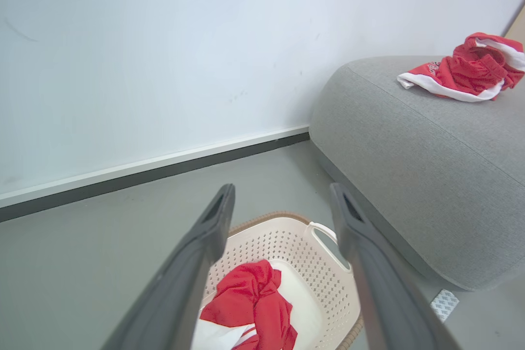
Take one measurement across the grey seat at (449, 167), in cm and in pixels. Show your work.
Real size ≈ 38.2 cm
Opposite edges: (449, 99), (449, 287)
Size in pixels = 287 - 99 = 188 px
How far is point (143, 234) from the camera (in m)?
0.530
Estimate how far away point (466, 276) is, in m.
0.439
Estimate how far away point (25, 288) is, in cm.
40.9
